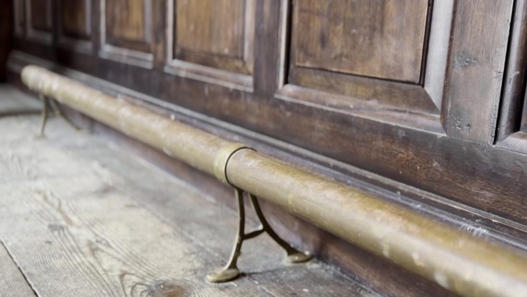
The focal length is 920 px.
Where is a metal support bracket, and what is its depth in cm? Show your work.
Location: (240, 232)
Opposite edges: (226, 147), (239, 274)
Size in pixels = √((239 - 226)² + (274 - 147)²) = 128 px
Physical size ≈ 16.5 cm
Depth = focal length · physical size / size in pixels = 920 · 16.5 / 128 = 118.6 cm
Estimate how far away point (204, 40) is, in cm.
151.0
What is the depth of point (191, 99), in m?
1.561
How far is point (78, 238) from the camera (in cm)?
127.7
